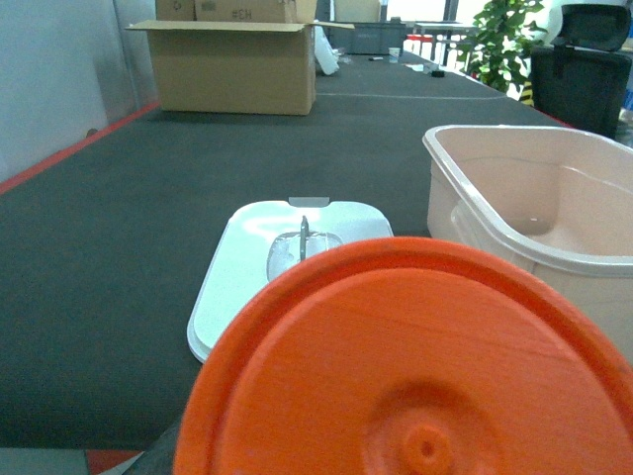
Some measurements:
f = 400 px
The lid at [288, 246] and the large orange round capacitor at [415, 367]: which is further from the camera?
lid
Guess how far the spot at pixel [329, 296] is from the lens. Answer in mm. A rough figure will do. Just the number.
75
Tell me the distance from the viewpoint to the spot at pixel [123, 400]. Answer in mm. A rough figure will do. Just the number.
356
Is the spot at pixel [317, 300] located more distant from the camera compared to the spot at pixel [40, 383]?
No
Estimate how far from the lens the spot at pixel [393, 193] is. Answer in mm. A rough figure will do. Just the number.
718
what is distance of the spot at pixel [575, 177] to the camera
Answer in mm. A rough figure will do. Just the number.
526
Could you estimate how far the spot at pixel [73, 425] is from the camera? Answer in mm. A rough figure will do. Just the number.
347
